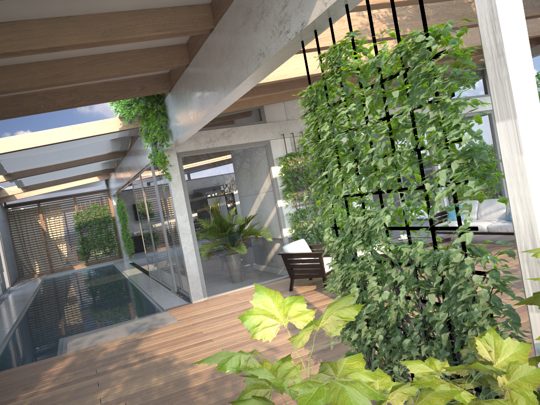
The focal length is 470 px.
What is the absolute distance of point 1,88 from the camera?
5.00m

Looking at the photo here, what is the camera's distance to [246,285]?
28.4 ft

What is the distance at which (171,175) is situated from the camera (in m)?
7.84

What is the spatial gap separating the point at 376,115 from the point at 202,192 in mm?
6049

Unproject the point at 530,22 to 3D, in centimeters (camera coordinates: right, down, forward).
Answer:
(479, -330, 860)

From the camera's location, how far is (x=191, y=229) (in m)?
8.27

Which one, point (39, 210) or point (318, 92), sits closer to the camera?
point (318, 92)

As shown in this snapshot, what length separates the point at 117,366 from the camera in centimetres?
542

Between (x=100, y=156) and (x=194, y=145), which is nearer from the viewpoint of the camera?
(x=194, y=145)

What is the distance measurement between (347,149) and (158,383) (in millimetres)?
3124

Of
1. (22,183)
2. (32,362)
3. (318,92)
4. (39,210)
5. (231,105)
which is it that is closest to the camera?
(318,92)

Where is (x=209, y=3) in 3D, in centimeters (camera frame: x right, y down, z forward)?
(-62, -202, 476)

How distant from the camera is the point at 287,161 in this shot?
8.86 meters

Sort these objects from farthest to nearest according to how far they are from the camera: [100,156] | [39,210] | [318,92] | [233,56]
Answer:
[39,210] → [100,156] → [233,56] → [318,92]

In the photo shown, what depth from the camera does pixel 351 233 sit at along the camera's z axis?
323 centimetres

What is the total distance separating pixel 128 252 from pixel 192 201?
11.7 m

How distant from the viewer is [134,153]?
11.5 meters

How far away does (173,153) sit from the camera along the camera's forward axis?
26.9ft

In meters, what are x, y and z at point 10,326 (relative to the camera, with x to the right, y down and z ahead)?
(-5.12, 2.45, 9.23)

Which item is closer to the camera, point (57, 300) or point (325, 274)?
point (325, 274)

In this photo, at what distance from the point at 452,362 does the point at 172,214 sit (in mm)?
7040

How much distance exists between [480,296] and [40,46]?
402cm

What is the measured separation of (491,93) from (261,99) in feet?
21.8
